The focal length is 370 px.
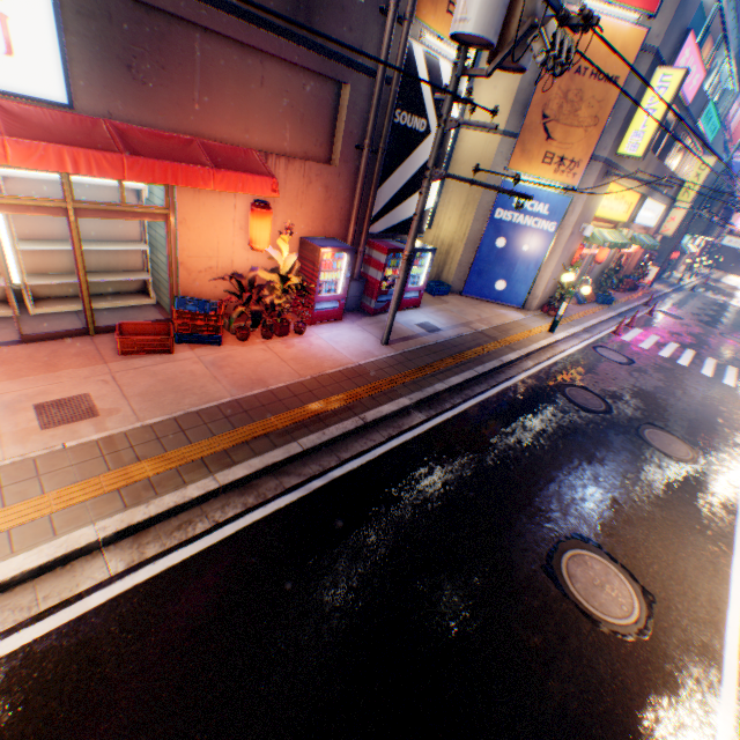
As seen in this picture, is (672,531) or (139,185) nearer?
(672,531)

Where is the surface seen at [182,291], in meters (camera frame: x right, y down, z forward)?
(-4.04, -1.68, 7.96)

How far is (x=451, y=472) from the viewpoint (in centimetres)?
657

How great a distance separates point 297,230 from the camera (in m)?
9.12

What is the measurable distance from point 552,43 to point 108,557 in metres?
8.85

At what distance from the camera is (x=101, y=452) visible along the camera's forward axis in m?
5.07

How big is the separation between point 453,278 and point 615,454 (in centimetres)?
917

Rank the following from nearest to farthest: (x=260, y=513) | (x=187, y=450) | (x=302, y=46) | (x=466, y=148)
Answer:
(x=260, y=513) → (x=187, y=450) → (x=302, y=46) → (x=466, y=148)

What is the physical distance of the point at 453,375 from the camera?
927 cm

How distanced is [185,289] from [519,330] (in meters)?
10.8

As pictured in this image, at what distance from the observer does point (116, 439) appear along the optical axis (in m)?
5.31

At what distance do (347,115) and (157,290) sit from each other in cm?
612

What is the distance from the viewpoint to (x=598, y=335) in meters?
15.6

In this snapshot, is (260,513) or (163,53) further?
(163,53)

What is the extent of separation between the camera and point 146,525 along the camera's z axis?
4.49m

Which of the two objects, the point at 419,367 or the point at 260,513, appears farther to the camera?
the point at 419,367

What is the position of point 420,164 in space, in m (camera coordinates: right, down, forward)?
(1.43, -5.84, 10.53)

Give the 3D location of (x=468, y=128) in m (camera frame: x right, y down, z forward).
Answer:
(3.57, -8.70, 13.35)

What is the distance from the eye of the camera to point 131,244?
8.32m

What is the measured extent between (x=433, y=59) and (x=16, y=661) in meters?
12.6

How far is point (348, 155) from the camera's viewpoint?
904 cm

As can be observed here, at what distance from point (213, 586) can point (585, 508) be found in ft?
19.9

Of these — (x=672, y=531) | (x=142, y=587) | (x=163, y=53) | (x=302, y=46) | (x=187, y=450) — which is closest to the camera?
(x=142, y=587)
